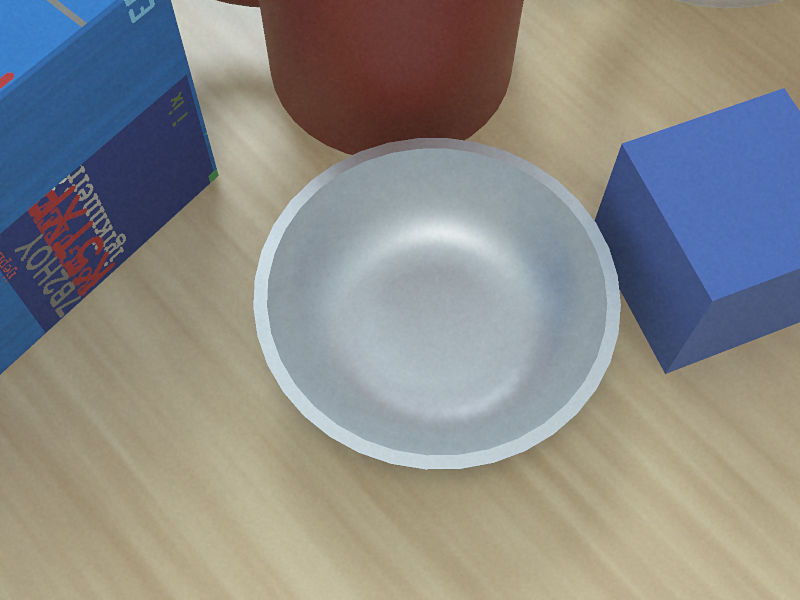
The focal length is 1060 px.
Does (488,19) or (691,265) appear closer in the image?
(691,265)

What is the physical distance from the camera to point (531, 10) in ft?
0.984

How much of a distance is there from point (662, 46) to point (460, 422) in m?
0.126

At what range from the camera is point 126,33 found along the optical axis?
0.210 meters

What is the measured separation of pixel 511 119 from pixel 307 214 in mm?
69

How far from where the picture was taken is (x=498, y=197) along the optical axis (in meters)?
0.258

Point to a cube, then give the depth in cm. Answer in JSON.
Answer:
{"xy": [709, 229], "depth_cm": 22.3}

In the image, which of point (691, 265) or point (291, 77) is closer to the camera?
point (691, 265)

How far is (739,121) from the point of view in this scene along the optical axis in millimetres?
235

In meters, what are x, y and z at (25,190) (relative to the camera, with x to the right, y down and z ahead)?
(-0.076, -0.022, 0.215)

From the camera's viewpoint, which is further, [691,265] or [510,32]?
[510,32]

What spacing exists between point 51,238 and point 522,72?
13.3 cm

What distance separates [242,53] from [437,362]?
107 millimetres

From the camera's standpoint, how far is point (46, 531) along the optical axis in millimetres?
236

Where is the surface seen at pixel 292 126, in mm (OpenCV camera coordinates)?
(-29, -46, 282)

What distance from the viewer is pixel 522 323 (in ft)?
0.833

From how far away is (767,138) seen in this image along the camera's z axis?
0.233m

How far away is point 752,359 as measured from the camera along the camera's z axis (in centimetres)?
25.5
